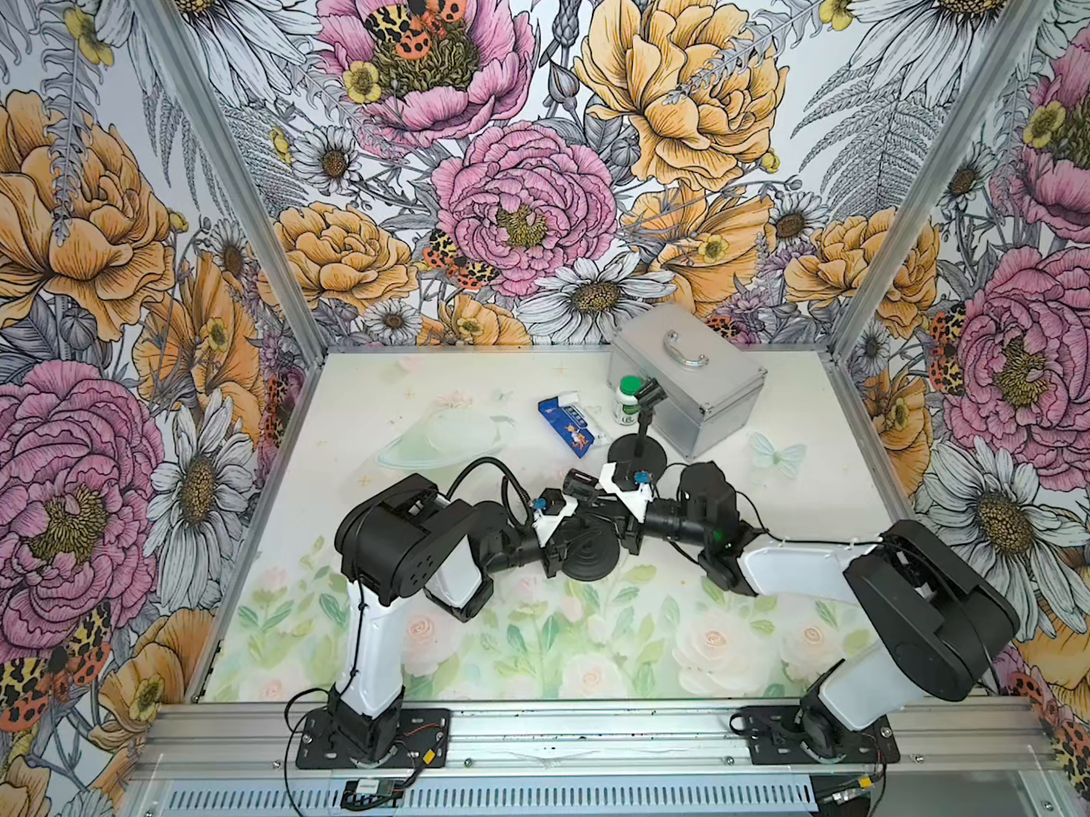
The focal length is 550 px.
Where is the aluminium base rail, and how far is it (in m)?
(682, 741), 0.769 m
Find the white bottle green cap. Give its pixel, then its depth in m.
(625, 410), 1.072 m
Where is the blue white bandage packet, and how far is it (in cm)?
(564, 412), 107.9 cm
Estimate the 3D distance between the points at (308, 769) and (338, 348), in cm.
83.7
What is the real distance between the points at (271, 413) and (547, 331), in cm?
59.7
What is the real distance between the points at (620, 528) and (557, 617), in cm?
20.1
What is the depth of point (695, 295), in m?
1.172
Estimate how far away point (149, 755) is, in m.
0.753
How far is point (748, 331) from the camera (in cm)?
125.7
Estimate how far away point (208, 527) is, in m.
0.893
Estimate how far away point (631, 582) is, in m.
0.908
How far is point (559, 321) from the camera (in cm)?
122.6
